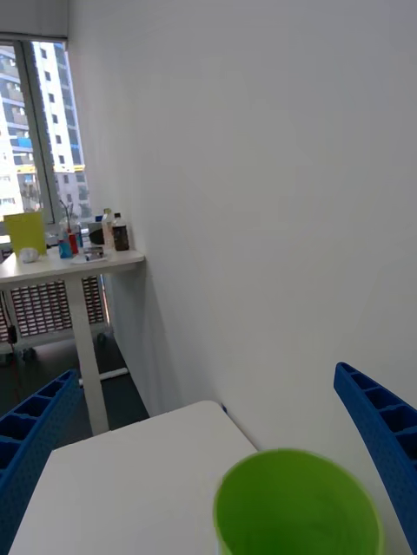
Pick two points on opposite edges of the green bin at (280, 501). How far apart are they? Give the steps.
True size: about 16.0 cm
Edges: (215, 502), (372, 502)
Size in the image = 372 - 215 = 157 px
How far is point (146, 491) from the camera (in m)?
0.645
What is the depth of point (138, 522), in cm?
58.2
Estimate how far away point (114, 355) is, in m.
3.018
